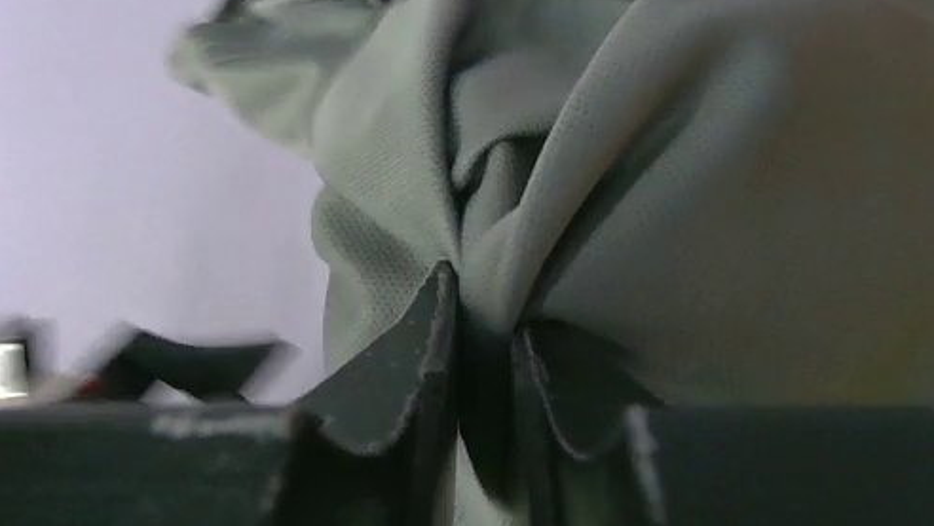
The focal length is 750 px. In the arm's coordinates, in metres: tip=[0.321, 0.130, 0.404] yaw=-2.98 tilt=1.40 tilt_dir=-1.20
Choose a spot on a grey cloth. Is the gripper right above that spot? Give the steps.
Grey cloth: pixel (783, 164)
Spot straight below the gripper: (481, 274)
Error right in the picture ~ 0.056 m
Error up in the picture ~ 0.011 m
Picture right, in the arm's axes = (cos(yaw), sin(yaw)) = (cos(-2.98), sin(-2.98)) = (-0.987, -0.161)
Picture up, in the arm's axes = (-sin(yaw), cos(yaw)) = (0.161, -0.987)
Move = error right * picture right + error up * picture up = 0.056 * (-0.987, -0.161) + 0.011 * (0.161, -0.987) = (-0.054, -0.020) m
Target = tip + move = (0.321, 0.130) + (-0.054, -0.020) = (0.267, 0.110) m
Length of the move = sqrt((-0.054)**2 + (-0.020)**2) = 0.058 m
Lined up (within 0.02 m)? 0.058 >= 0.02, so no
